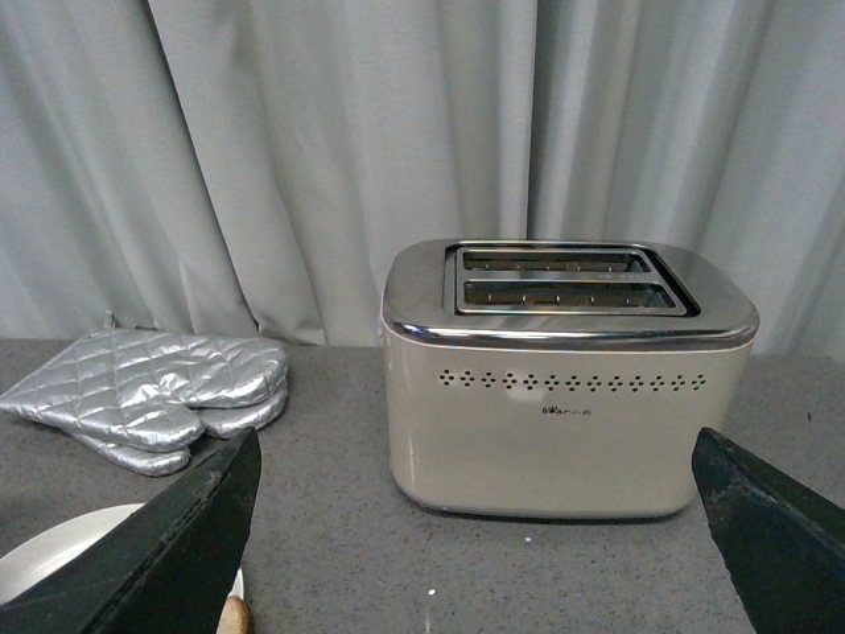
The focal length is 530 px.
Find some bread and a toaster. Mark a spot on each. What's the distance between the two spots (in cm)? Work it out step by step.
Bread: at (239, 613), depth ≈ 31.7 cm
Toaster: at (559, 373), depth ≈ 32.6 cm
Offset in the image plane ≈ 24.4 cm
Depth offset = 32.6 - 31.7 = 0.9 cm
Total distance = √(offset in the image plane² + depth offset²) = √(24.4² + 0.9²) = 24.4 cm
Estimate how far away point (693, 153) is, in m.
0.501
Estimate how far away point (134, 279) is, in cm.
59.9
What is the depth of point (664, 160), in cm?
52.1
